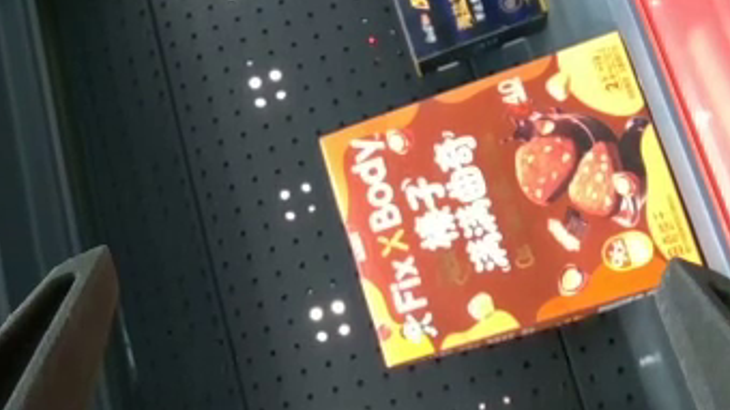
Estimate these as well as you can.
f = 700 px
the brown box est. width - 16.9 cm.
